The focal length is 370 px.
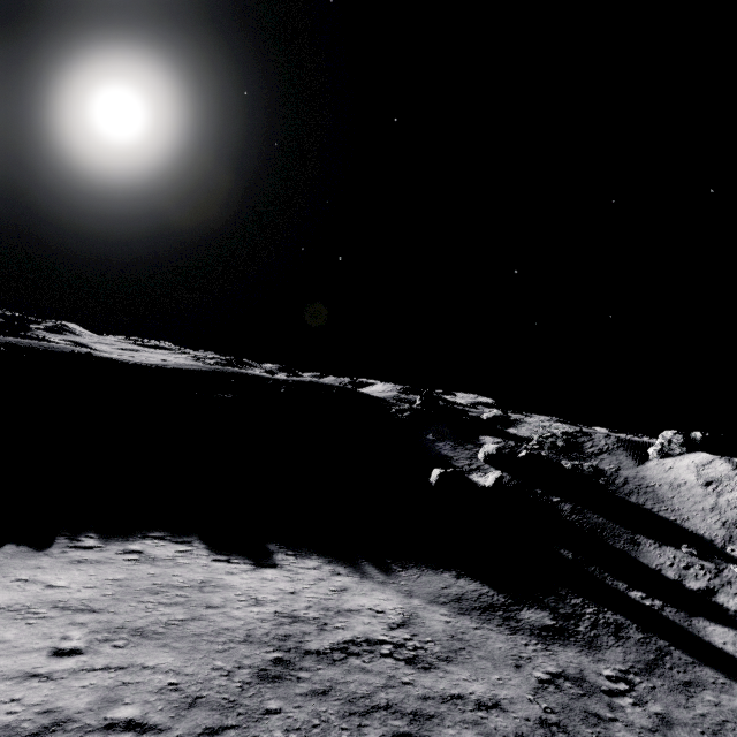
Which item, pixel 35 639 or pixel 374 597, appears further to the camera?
pixel 374 597

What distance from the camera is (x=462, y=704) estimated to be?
1217cm

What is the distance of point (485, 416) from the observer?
49.8 metres

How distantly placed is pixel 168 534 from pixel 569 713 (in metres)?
18.8

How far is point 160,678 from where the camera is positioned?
10.3 meters

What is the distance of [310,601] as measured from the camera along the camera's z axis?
15820mm

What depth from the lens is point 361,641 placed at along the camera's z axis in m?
14.0

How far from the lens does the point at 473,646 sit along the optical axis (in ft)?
51.2

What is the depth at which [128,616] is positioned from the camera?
1262 centimetres

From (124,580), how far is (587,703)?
18.5m

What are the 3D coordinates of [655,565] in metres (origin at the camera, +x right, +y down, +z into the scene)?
(18.77, 12.90, 24.08)

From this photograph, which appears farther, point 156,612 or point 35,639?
point 156,612

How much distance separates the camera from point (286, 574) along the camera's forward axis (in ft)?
58.1

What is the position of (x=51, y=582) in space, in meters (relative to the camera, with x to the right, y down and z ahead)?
(-11.78, 7.93, 13.69)

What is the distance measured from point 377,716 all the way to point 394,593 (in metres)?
7.74

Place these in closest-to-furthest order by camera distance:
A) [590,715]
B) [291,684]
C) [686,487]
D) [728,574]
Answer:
[291,684] < [590,715] < [728,574] < [686,487]

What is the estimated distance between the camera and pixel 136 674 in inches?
407

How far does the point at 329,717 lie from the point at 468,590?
12.1 metres

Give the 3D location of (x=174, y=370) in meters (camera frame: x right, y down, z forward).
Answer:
(-23.71, 0.21, 45.03)

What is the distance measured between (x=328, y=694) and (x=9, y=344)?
151 feet

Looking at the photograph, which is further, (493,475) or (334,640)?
(493,475)

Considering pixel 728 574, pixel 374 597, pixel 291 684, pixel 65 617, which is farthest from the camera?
pixel 728 574

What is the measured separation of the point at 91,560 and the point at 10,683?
6.75 metres
